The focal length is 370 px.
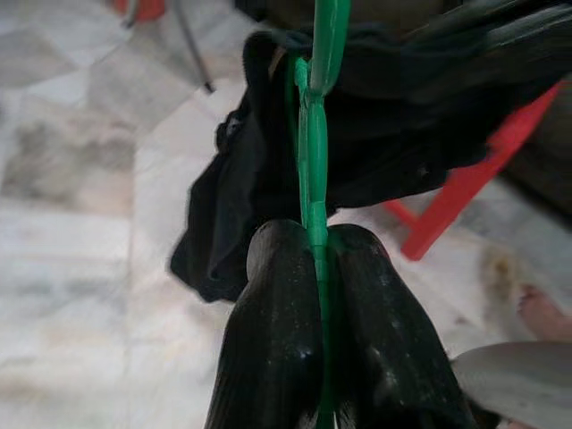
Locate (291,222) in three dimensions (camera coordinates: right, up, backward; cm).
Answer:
(0.1, -0.2, -8.7)

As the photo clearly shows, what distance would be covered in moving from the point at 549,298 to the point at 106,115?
1255 millimetres

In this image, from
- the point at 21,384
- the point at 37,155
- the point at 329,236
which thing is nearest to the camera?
the point at 329,236

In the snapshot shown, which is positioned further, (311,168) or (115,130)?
(115,130)

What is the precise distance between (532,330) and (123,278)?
3.159 feet

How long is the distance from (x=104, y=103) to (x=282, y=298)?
3.612 feet

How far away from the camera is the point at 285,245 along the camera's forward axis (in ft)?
0.245

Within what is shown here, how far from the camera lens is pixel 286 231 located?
0.081 m

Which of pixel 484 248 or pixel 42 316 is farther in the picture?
pixel 484 248

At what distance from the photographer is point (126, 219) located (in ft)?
2.776

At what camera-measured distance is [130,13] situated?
1.080 metres

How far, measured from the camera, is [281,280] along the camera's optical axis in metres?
0.065

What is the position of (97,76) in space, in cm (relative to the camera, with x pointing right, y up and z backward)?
(-54.8, 39.6, -102.8)

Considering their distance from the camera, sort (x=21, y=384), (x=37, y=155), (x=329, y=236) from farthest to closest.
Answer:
1. (x=37, y=155)
2. (x=21, y=384)
3. (x=329, y=236)

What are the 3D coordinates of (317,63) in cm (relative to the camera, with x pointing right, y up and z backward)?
(0.7, 3.6, -8.7)

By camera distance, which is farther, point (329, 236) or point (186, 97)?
point (186, 97)

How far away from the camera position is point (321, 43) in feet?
0.267

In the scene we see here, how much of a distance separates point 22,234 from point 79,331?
270 millimetres

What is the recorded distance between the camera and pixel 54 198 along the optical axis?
84.4 centimetres

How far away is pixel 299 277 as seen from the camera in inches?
2.61

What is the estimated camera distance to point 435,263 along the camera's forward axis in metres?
0.923

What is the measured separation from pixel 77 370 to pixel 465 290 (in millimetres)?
875

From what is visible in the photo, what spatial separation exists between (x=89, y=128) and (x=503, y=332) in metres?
1.157
